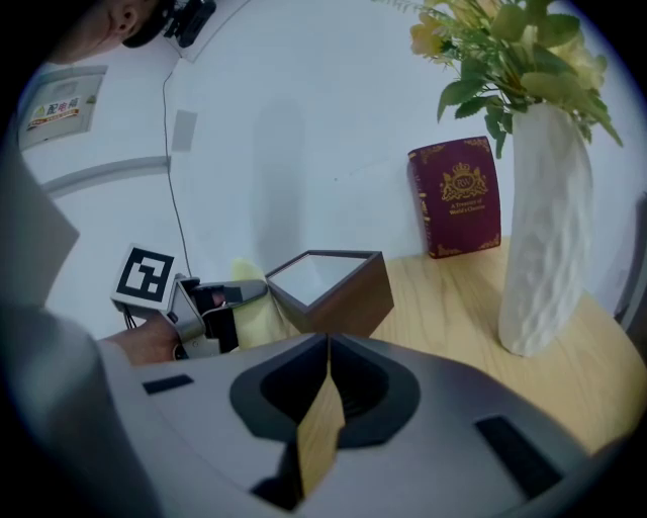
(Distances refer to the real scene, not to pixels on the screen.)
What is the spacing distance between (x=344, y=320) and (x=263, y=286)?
0.422 feet

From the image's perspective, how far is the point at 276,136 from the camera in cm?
35.6

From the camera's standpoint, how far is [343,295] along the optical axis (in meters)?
0.159

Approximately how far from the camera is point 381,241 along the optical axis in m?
0.364

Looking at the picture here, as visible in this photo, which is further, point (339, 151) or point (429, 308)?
point (339, 151)

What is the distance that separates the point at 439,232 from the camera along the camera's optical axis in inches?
10.42

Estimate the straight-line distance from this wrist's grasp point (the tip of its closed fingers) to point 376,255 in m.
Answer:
0.123

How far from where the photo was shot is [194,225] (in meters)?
0.572

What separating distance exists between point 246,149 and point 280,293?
50.2cm

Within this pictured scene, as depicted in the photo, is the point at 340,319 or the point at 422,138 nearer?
the point at 340,319

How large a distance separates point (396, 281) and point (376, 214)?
0.162 m

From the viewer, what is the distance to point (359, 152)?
0.305 m

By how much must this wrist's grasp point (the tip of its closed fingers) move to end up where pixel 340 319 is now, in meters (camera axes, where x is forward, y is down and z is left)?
(0.052, 0.015, -0.021)

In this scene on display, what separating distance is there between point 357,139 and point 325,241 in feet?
0.886

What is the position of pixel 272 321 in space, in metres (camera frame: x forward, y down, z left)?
(0.218, 0.100, 0.085)

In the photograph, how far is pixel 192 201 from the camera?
0.619 metres

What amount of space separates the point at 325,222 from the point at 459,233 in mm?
315

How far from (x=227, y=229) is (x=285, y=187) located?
354 millimetres

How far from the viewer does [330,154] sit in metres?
0.330

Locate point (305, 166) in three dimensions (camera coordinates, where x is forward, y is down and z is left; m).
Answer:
(0.363, -0.237, 0.057)

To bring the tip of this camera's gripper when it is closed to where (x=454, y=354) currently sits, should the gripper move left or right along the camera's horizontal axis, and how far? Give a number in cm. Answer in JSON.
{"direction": "right", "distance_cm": 14.2}

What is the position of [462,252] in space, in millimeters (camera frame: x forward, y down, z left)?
(257, -9, -282)

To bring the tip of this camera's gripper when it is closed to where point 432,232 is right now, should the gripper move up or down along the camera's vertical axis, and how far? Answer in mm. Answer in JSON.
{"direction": "up", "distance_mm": 103}

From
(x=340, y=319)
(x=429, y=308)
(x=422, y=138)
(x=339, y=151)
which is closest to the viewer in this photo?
(x=340, y=319)

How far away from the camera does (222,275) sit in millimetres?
660

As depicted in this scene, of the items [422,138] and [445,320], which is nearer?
[445,320]

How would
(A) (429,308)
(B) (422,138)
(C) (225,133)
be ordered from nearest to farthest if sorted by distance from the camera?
(A) (429,308) < (B) (422,138) < (C) (225,133)
